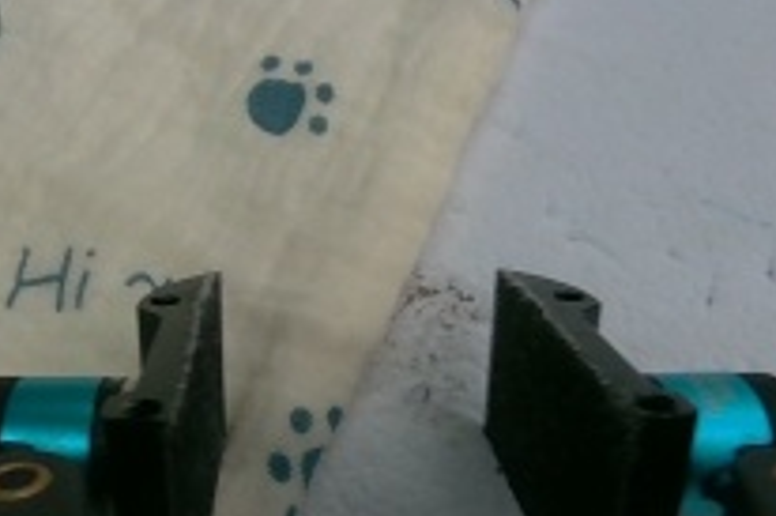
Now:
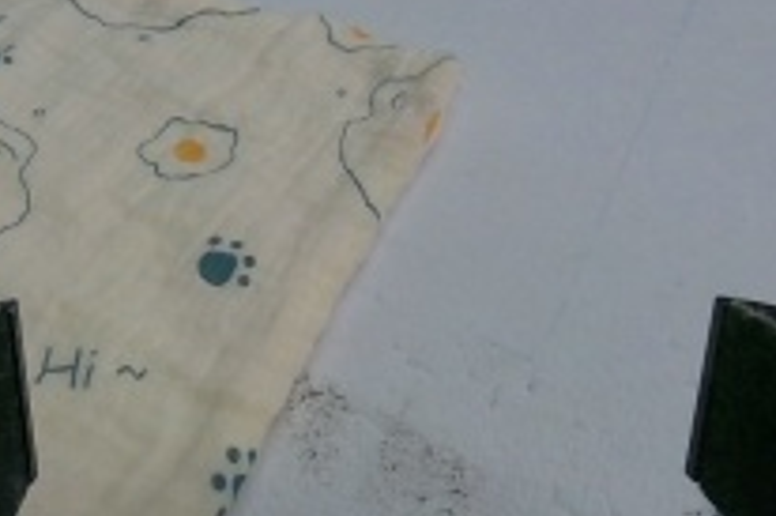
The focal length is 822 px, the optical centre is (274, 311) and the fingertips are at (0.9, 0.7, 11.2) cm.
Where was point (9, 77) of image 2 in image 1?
out of view
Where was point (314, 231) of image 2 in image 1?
[421, 38]
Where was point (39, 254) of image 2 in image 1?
[16, 103]
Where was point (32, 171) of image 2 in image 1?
out of view
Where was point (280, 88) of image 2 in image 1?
out of view
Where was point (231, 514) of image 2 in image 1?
[305, 506]
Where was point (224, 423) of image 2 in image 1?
[289, 367]
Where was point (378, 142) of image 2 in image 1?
out of view
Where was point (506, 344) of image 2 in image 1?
[729, 202]
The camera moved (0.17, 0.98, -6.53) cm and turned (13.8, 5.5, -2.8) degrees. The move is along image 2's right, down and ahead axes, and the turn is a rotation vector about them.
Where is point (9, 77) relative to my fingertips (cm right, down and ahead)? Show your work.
In image 1: out of view, so can't triangulate
Estimated depth ≈ 25.8 cm
Right of the camera = (x - centre x) × depth / focal length = (9 - 274) × 25.8 / 822 = -8.3 cm
Down from the camera = (y - centre y) × depth / focal length = (77 - 311) × 25.8 / 822 = -7.3 cm
Offset = (right, down, depth) - fingertips = (-8.3, -7.3, 25.8) - (0.9, 0.7, 11.2) = (-9.2, -8.0, 14.6) cm
If I closed now, would that point be between the fingertips? no
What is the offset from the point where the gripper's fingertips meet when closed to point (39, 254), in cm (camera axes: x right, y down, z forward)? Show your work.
In image 1: (16, 103)
Lens distortion: small
Corrected for the turn = (16, 103) rotated by (-13.8, -5.5, 2.8) degrees = (-58, 288)
Parallax in x = -58 - 39 = -97 px
Pixels from centre = -58 - 274 = -332 px
Depth = (focal length × move right - pixels from centre × move ahead) / parallax = (822 × 0.17 - (-332) × (-6.53)) / (-97) = (139.74 - 2167.96) / (-97) = -2028.22 / (-97) = 20.9 cm
Right of the camera = (x - centre x) × depth / focal length = (39 - 274) × 20.9 / 822 = -6.0 cm
Down from the camera = (y - centre y) × depth / focal length = (254 - 311) × 20.9 / 822 = -1.4 cm
Offset = (right, down, depth) - fingertips = (-6.0, -1.4, 20.9) - (0.9, 0.7, 11.2) = (-6.9, -2.1, 9.7) cm
If I closed now, would that point be between the fingertips? no
